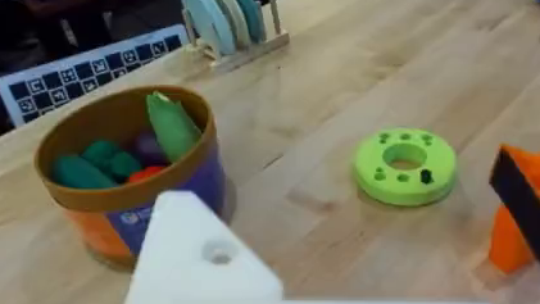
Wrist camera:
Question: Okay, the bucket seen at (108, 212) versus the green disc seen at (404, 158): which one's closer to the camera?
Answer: the bucket

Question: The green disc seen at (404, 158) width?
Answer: around 3.4 in

